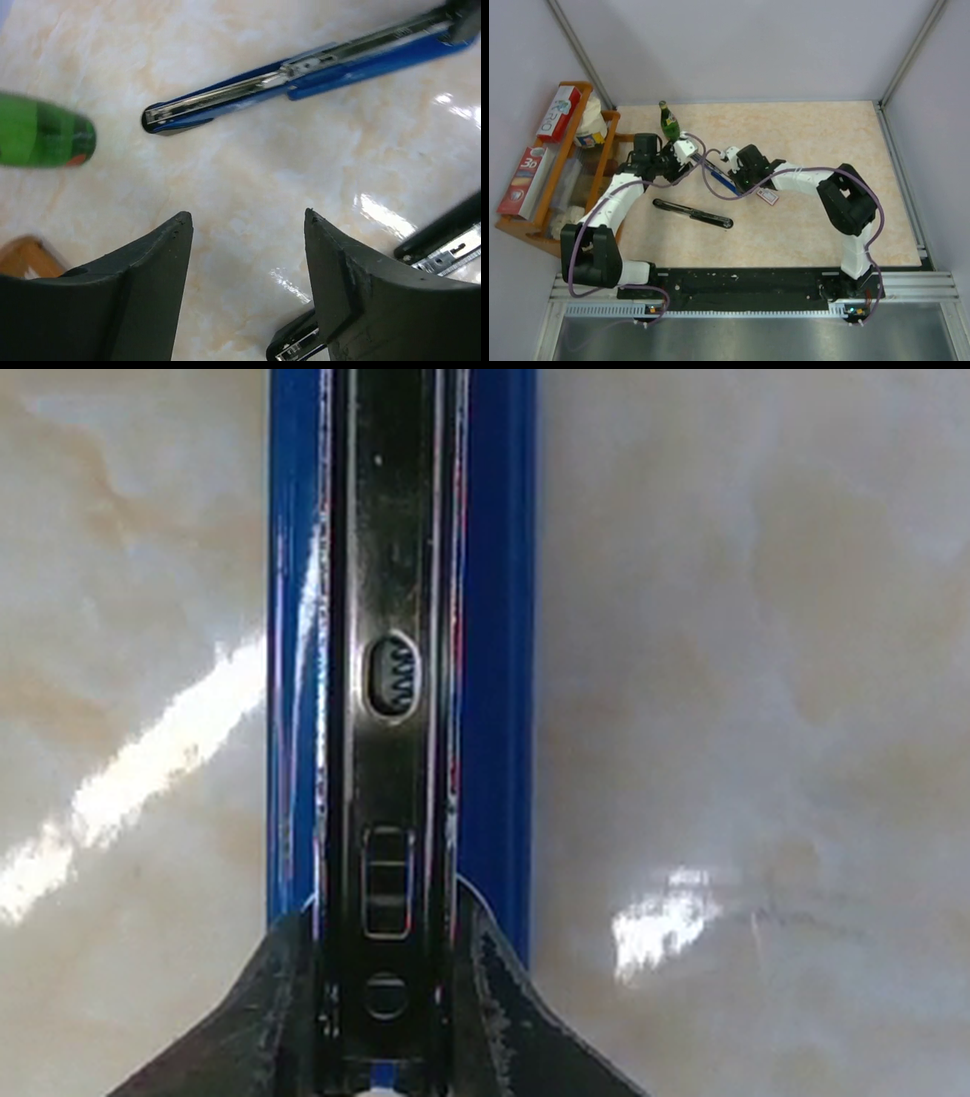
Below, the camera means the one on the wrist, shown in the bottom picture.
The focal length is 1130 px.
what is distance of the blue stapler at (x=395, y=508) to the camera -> roughly 4.8 inches
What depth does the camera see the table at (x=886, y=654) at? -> roughly 6.1 inches
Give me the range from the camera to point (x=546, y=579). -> roughly 6.0 inches
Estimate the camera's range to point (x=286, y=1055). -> roughly 3.7 inches
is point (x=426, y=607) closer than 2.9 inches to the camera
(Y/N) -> N
